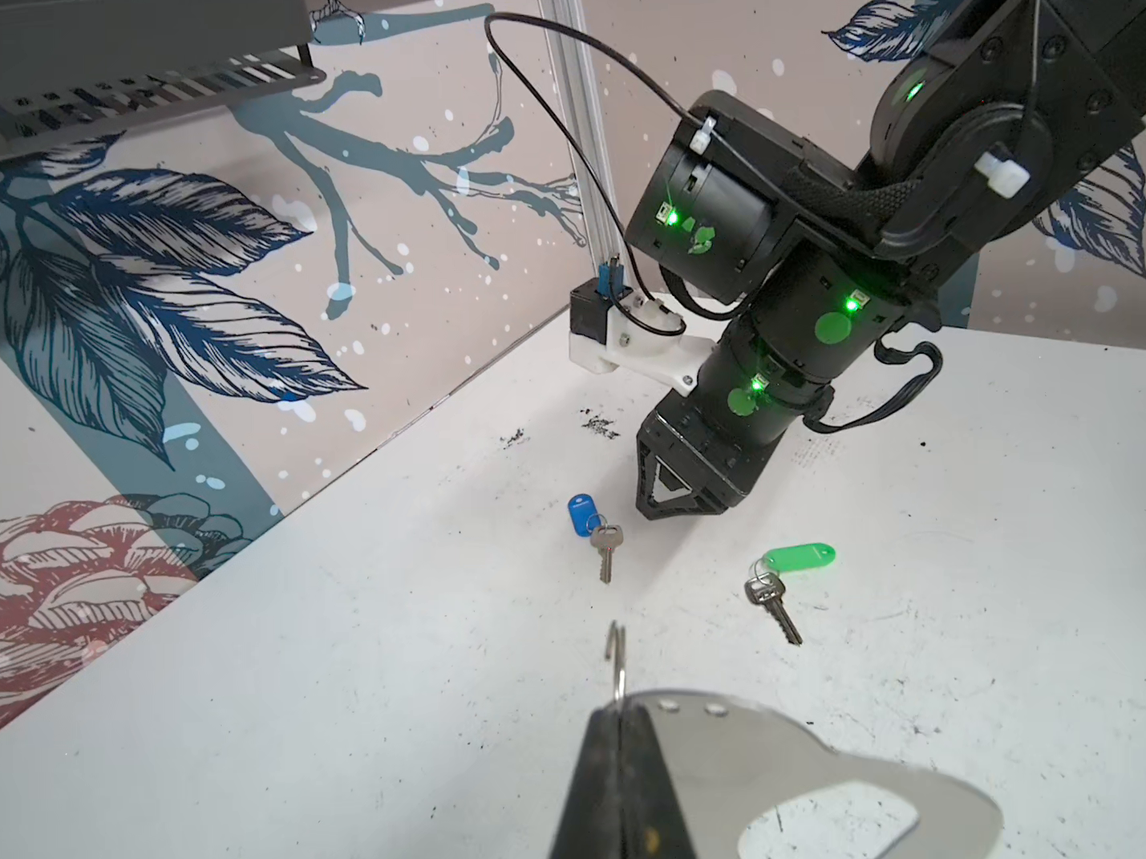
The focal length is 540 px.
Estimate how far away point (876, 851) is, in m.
0.251
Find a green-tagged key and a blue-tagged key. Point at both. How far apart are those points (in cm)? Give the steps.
Green-tagged key: at (813, 555), depth ≈ 38.3 cm
Blue-tagged key: at (583, 508), depth ≈ 46.2 cm
Offset in the image plane ≈ 16.8 cm
Depth offset = 46.2 − 38.3 = 7.9 cm
Straight-line distance = √(offset in the image plane² + depth offset²) = √(16.8² + 7.9²) = 18.6 cm
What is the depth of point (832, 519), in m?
0.407
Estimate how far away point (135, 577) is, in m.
0.483
